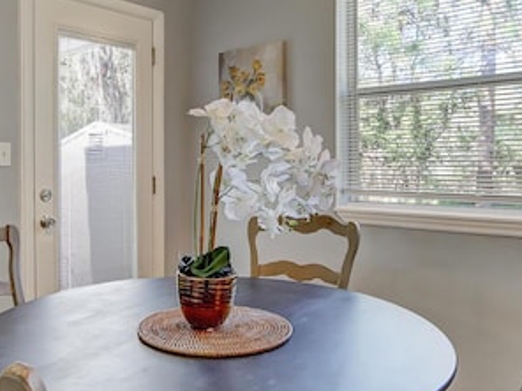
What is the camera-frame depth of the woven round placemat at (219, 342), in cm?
129.8
